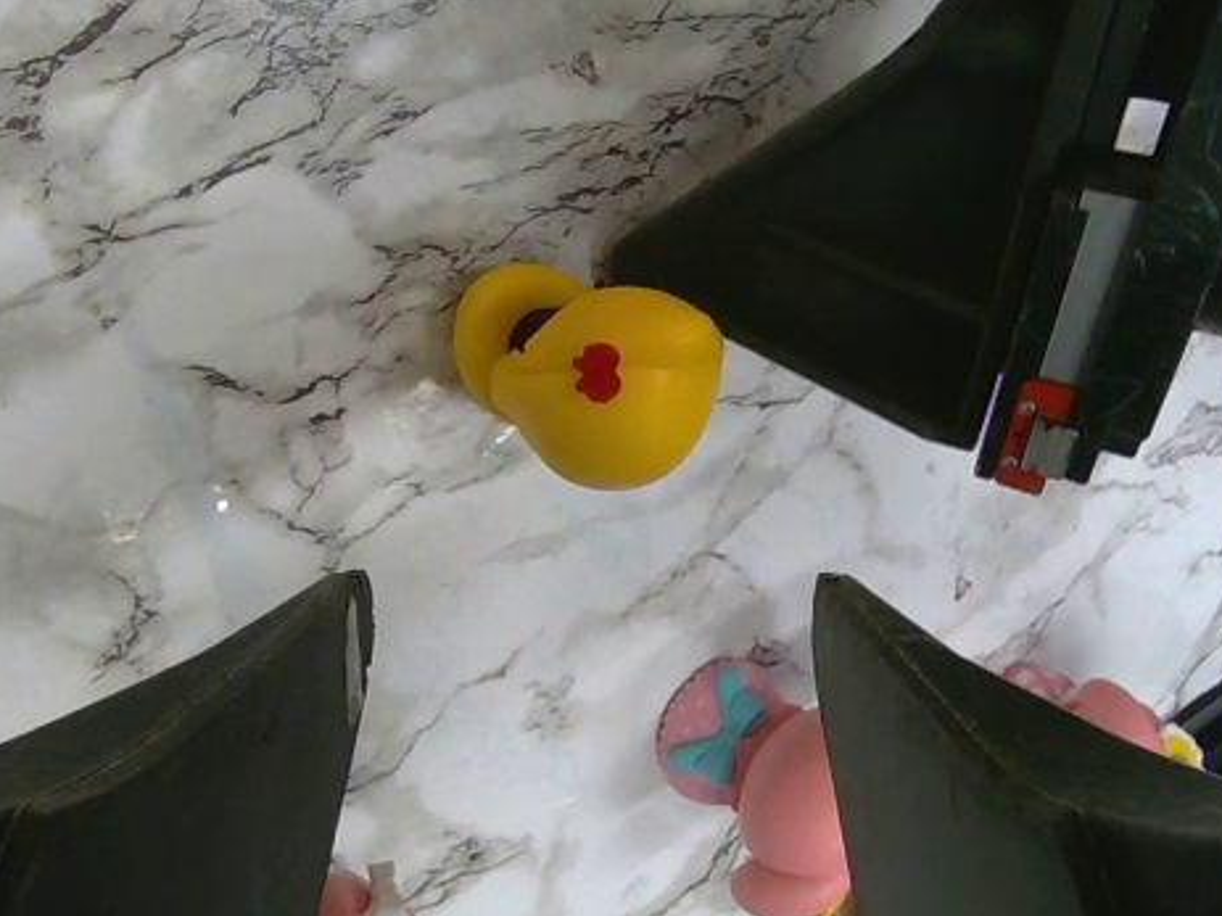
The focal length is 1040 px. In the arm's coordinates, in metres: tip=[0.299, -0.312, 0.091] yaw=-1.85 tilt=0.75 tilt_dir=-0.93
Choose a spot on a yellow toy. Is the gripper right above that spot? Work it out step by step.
Yellow toy: at (605, 376)
Going straight down, the gripper lands at: (423, 466)
Error right in the picture ≈ 0.015 m
Error up in the picture ≈ 0.026 m
Picture right, in the arm's axes = (cos(yaw), sin(yaw)) = (cos(-1.85), sin(-1.85)) = (-0.276, -0.961)
Picture up, in the arm's axes = (-sin(yaw), cos(yaw)) = (0.961, -0.276)
Move = error right × picture right + error up × picture up = 0.015 × (-0.276, -0.961) + 0.026 × (0.961, -0.276) = (0.021, -0.022) m
Goal = tip + move = (0.299, -0.312) + (0.021, -0.022) = (0.320, -0.334) m
Distance to move = √(0.021² + (-0.022)²) = 0.030 m
Lined up (within 0.02 m)? 0.030 ≥ 0.02, so no
